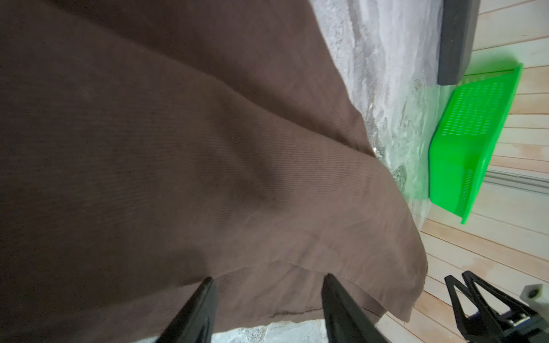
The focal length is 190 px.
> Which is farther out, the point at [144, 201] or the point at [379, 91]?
the point at [379, 91]
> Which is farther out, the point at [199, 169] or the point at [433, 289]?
the point at [433, 289]
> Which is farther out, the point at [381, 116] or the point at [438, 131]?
the point at [438, 131]
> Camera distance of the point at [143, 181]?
7.6 cm
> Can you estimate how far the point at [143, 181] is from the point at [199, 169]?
2.2 cm
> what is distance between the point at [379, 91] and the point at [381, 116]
3.2 cm
